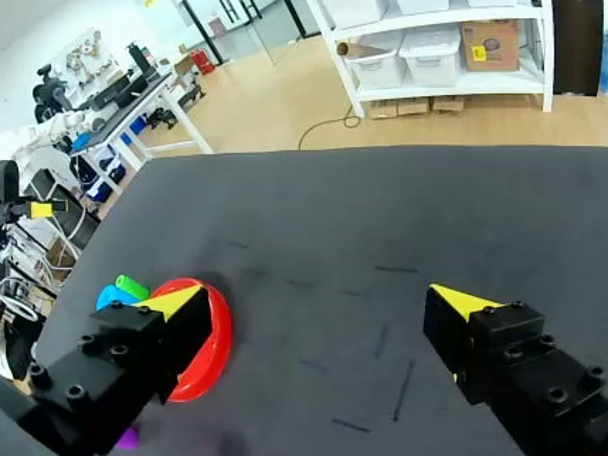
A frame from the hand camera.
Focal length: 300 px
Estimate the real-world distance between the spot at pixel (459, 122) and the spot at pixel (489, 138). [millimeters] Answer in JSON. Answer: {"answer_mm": 204}
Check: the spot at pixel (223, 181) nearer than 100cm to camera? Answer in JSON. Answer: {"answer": true}
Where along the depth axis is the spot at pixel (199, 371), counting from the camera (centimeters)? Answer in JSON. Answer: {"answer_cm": 29.4}
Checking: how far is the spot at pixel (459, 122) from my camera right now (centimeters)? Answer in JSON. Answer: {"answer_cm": 134.7}
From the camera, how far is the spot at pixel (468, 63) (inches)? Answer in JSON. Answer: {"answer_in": 44.4}
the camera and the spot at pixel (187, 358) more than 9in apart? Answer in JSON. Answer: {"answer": false}
